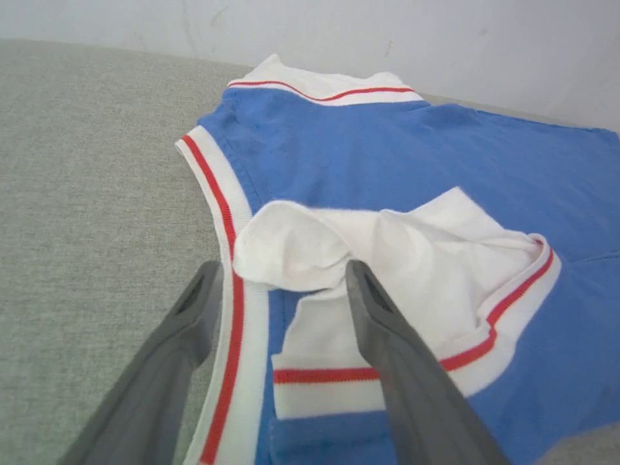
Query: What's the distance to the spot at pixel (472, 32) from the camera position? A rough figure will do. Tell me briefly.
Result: Maybe 447 mm.
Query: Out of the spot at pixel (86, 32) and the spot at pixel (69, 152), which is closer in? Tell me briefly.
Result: It's the spot at pixel (69, 152).
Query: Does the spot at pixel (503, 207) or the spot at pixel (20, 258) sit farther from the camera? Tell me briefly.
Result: The spot at pixel (503, 207) sits farther back.
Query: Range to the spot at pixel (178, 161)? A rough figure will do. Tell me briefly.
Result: About 177 mm from the camera.
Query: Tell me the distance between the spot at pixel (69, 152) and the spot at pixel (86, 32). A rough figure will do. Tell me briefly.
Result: I'd say 341 mm.
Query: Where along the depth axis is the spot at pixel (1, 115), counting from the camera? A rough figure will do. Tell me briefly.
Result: 170 mm or so.
